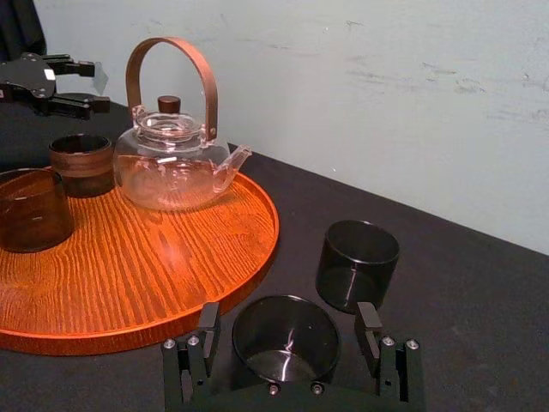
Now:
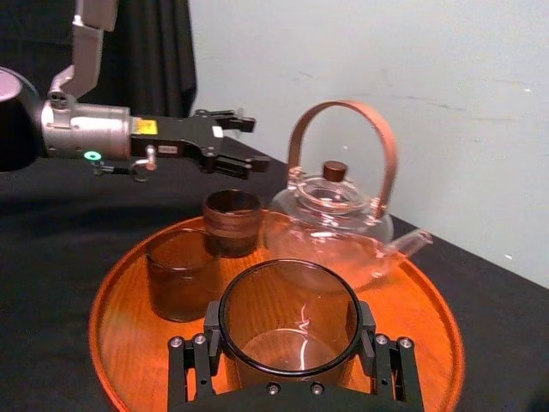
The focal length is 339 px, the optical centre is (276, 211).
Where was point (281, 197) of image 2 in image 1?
[127, 135]
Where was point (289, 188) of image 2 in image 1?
[135, 126]
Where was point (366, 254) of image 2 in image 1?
[206, 173]
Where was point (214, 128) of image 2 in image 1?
[46, 71]
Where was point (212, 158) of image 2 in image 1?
[45, 99]
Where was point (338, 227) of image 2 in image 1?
[179, 153]
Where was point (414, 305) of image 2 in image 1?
[252, 211]
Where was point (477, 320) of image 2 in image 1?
[301, 215]
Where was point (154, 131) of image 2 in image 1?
out of view
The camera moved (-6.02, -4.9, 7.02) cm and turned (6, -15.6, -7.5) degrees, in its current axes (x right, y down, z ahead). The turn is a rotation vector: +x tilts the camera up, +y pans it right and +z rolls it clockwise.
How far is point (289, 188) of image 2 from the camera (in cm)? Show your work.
Same point in image 1: (135, 126)
Lens distortion: small
Without the rotation = (135, 126) rotated by (-6, 15.6, 7.5) degrees = (245, 157)
Disparity in x = 245 - 289 = -44 px
Pixels from centre = 245 - 276 = -31 px
Depth = (focal length × move right - pixels from centre × move ahead) / disparity = (339 × (-6.02) - (-31) × 7.02) / (-44) = (-2040.78 - (-217.62)) / (-44) = -1823.16 / (-44) = 41.4 cm
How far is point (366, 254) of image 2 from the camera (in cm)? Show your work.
Same point in image 1: (206, 173)
Lens distortion: small
Without the rotation = (206, 173) rotated by (-6, 15.6, 7.5) degrees = (302, 207)
Disparity in x = 302 - 366 = -64 px
Pixels from centre = 302 - 276 = 26 px
Depth = (focal length × move right - pixels from centre × move ahead) / disparity = (339 × (-6.02) - 26 × 7.02) / (-64) = (-2040.78 - 182.52) / (-64) = -2223.3 / (-64) = 34.7 cm
